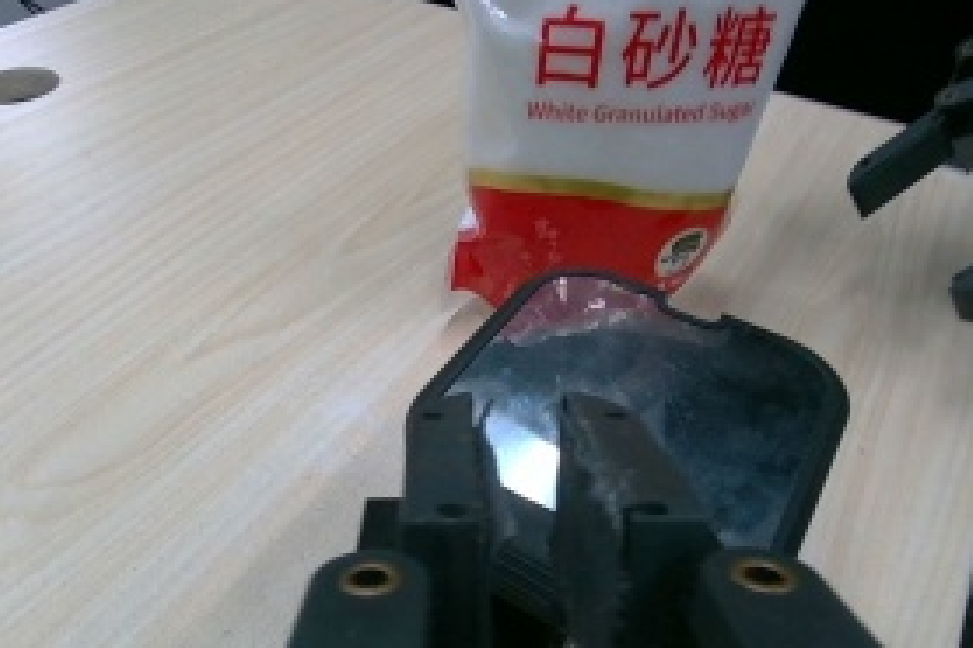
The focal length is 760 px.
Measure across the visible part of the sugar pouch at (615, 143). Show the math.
Real size ~ 9.1 cm
Edge pixels: (467, 143), (750, 143)
Size in pixels = 750 - 467 = 283 px
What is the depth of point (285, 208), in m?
0.347
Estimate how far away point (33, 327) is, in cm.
28.7
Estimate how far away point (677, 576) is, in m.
0.078
